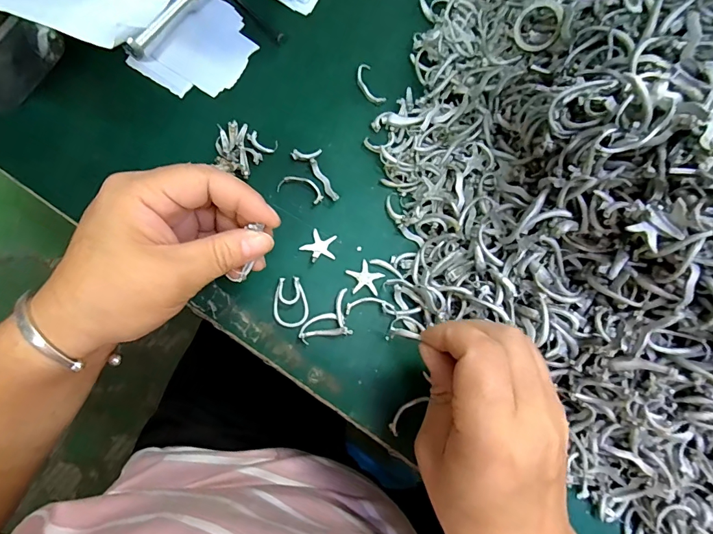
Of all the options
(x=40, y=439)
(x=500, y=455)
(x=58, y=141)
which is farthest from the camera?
(x=58, y=141)

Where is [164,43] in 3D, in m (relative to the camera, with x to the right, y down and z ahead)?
(-0.140, -0.162, 0.283)

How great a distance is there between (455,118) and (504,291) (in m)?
0.120

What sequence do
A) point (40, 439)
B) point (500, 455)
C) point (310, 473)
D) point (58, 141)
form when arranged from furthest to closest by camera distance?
point (310, 473) > point (58, 141) > point (40, 439) > point (500, 455)

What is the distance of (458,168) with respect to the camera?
11.08 inches

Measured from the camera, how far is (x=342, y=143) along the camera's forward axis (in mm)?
292

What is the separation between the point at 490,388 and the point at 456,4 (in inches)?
10.84

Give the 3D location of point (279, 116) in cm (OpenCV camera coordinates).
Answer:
(-5.6, -10.8, 28.9)

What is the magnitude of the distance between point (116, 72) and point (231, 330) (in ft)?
0.668

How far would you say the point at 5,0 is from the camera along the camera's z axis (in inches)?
7.08

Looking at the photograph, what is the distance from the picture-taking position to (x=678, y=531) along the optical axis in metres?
0.252

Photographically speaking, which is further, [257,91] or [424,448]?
[257,91]

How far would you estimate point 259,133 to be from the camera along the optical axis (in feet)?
0.930

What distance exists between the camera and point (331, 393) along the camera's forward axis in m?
0.263

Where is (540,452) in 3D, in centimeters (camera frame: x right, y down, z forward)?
(7.6, 7.7, 18.1)

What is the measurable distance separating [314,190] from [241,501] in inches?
7.68

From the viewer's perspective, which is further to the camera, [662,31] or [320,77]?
[320,77]

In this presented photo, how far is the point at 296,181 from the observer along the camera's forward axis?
0.281 meters

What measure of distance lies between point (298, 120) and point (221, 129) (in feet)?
0.180

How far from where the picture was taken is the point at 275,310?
26.6 cm

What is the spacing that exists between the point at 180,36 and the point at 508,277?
283 millimetres

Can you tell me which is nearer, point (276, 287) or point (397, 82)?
point (276, 287)

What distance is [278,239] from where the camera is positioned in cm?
27.5
